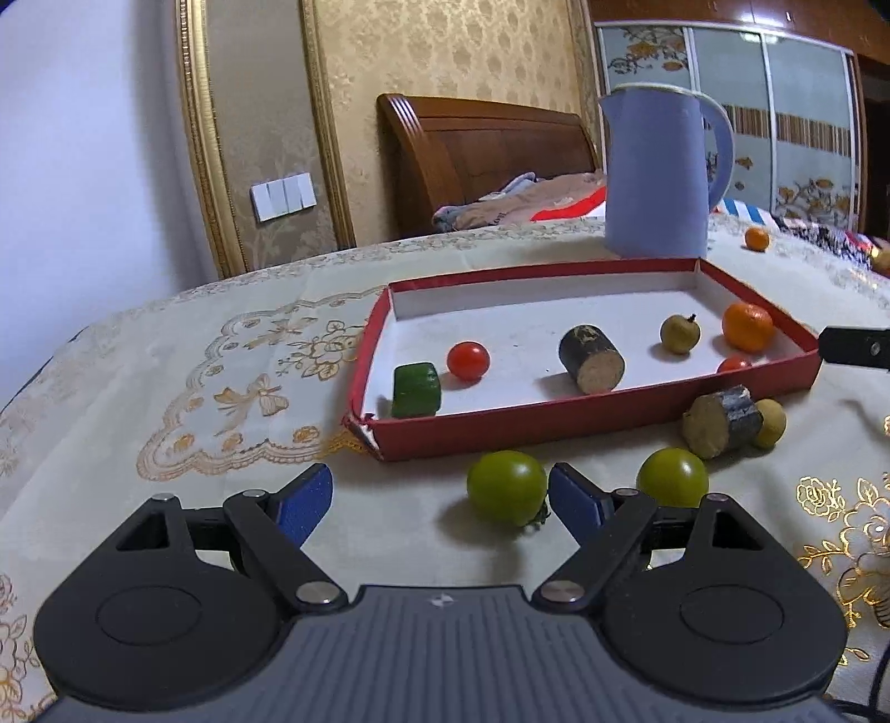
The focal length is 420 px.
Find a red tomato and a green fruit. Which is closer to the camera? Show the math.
Red tomato: at (468, 357), depth ≈ 26.9 cm
Green fruit: at (508, 483), depth ≈ 16.6 cm
Depths: 16.6 < 26.9
Closer to the camera: green fruit
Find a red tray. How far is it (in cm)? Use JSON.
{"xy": [517, 312], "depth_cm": 36.1}
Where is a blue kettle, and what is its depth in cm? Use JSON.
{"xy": [659, 202], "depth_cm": 43.4}
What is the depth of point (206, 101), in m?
0.657
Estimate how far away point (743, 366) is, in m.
0.214
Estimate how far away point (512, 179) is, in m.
1.582
